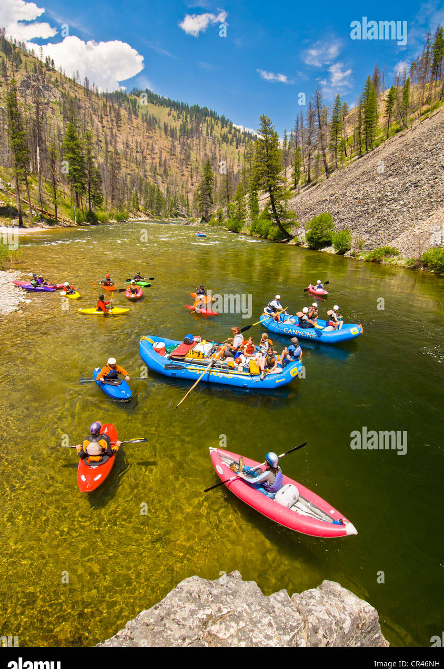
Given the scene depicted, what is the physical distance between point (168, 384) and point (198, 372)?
4.46 ft

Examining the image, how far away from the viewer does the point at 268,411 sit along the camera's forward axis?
11.4 metres

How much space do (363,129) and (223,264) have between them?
59.2 metres

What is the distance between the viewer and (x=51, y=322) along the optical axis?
55.2 feet

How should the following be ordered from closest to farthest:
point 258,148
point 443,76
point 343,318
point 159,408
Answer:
point 159,408, point 343,318, point 258,148, point 443,76

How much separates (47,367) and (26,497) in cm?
629

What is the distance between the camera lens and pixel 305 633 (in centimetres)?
415

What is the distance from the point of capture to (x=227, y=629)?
4080mm

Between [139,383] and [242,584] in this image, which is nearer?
[242,584]

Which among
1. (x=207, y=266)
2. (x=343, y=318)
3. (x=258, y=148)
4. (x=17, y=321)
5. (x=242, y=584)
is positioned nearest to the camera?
(x=242, y=584)

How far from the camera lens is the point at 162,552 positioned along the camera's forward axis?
6571mm

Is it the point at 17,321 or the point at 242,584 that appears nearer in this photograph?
the point at 242,584

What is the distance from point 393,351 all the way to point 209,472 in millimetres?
11855

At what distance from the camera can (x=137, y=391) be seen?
12149 mm

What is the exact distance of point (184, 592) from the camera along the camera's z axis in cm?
475

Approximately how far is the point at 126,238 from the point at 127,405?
4662 centimetres

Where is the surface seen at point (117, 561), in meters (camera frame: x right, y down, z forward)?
(-2.14, 4.63, 6.42)

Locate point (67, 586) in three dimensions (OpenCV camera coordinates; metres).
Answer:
(-2.93, 4.79, 5.99)

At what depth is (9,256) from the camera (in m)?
26.7

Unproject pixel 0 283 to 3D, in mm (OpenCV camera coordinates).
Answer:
(-15517, -3602, 21713)

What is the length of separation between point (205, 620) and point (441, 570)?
527 cm

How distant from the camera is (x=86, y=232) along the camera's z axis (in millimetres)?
56394

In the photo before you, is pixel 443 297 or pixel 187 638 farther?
pixel 443 297
